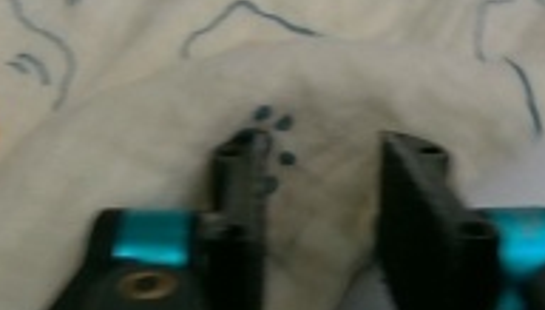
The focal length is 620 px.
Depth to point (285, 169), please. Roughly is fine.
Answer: 11 cm
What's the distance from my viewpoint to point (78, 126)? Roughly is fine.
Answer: 12 cm
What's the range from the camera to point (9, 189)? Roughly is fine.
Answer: 11 cm
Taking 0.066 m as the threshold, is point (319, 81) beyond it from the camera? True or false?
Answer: true
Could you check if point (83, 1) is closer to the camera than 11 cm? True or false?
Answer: false
